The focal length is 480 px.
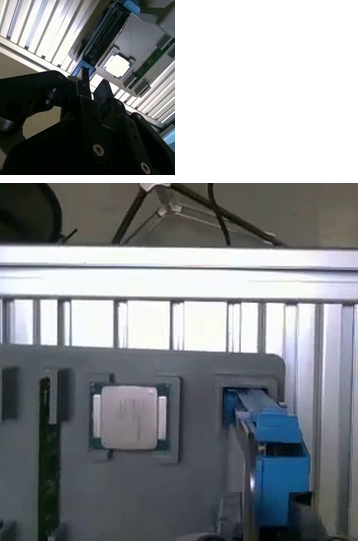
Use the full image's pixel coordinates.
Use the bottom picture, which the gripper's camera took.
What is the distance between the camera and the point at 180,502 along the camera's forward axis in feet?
1.096

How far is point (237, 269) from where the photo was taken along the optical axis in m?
0.331

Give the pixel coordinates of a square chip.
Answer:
(130, 418)

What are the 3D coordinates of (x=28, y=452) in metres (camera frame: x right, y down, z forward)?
(-0.103, 0.063, 0.343)

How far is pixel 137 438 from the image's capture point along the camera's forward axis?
322 millimetres

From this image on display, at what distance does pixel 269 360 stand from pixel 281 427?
0.469 feet

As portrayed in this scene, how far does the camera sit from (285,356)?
33.0cm

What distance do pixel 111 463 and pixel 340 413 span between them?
16.4 cm

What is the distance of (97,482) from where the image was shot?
1.113ft

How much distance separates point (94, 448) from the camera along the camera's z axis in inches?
13.00

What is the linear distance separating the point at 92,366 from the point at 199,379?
0.074 m

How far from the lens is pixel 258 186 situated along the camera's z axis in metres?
1.129

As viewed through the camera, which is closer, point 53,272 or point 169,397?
point 169,397

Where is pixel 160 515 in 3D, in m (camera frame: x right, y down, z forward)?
(-0.012, 0.107, 0.336)

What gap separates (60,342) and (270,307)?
5.88 inches

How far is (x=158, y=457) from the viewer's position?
0.326 metres

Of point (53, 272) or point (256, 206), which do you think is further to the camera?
point (256, 206)

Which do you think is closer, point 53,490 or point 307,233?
point 53,490
